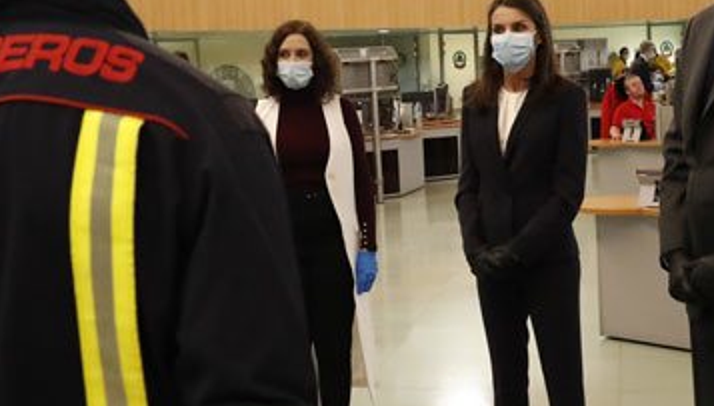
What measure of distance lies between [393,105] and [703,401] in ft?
39.6

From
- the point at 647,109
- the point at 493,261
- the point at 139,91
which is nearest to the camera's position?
the point at 139,91

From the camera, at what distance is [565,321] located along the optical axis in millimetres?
3364

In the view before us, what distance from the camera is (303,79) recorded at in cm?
409

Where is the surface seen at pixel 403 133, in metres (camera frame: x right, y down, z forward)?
(0.63, -0.95, 14.25)

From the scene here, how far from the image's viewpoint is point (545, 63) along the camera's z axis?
3471 millimetres

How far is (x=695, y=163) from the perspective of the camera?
270 cm

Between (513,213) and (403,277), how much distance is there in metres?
5.31

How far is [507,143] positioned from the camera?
136 inches

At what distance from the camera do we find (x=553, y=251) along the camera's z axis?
11.0 ft

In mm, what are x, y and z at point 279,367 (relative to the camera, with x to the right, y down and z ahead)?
(-81, 170, 1091)

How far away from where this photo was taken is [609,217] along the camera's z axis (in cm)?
621

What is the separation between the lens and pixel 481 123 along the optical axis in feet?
11.5

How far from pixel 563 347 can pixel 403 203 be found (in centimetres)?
1014

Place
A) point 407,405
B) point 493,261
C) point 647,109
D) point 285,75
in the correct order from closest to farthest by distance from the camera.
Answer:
point 493,261 < point 285,75 < point 407,405 < point 647,109

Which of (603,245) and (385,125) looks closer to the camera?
(603,245)

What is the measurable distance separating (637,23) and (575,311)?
53.7 feet

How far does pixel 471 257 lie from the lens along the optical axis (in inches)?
136

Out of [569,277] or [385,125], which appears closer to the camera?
[569,277]

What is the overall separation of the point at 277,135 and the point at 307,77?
27 cm

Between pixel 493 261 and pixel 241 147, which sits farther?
pixel 493 261

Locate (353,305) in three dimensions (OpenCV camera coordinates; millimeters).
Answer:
(-14, 390, 4014)

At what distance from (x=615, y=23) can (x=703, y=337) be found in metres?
16.0
